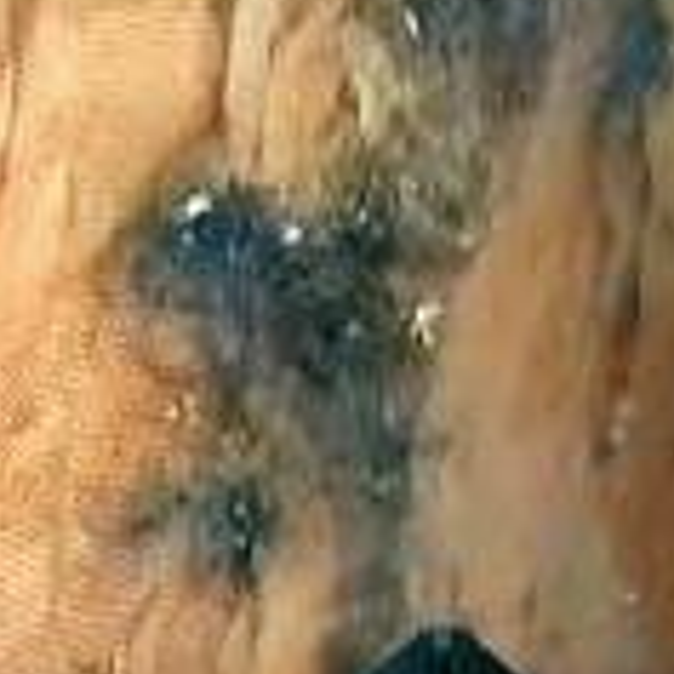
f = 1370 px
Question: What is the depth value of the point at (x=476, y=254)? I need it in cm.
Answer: ~33.1 centimeters

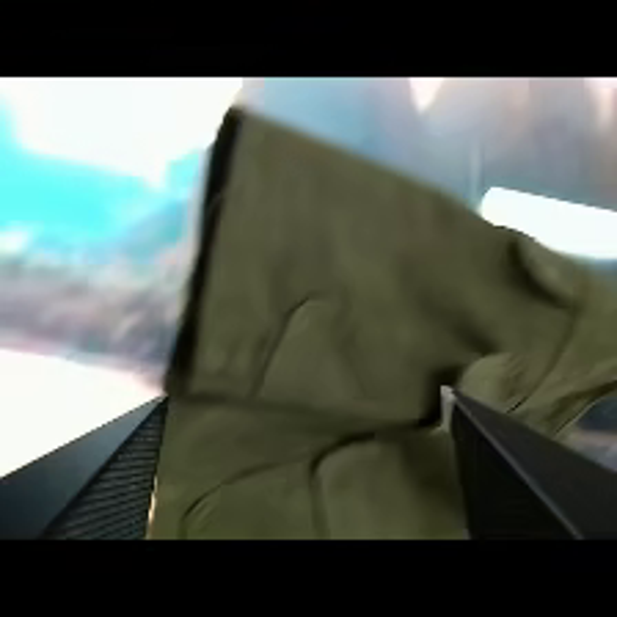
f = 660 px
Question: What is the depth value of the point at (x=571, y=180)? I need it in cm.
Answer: ~50.3 centimeters

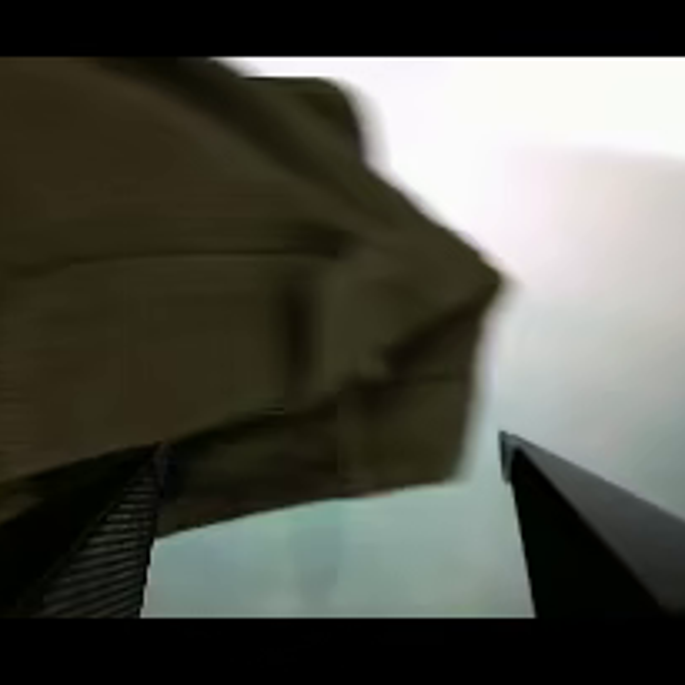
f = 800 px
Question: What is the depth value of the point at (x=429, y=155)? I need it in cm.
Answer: ~34.8 centimeters

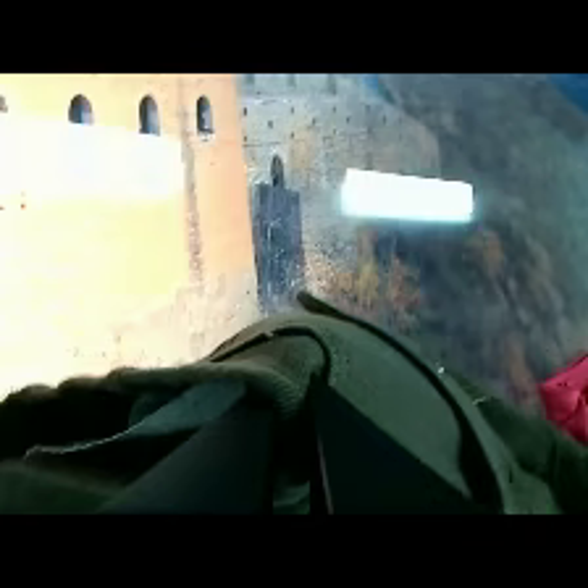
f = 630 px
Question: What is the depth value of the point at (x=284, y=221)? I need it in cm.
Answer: ~46.7 centimeters

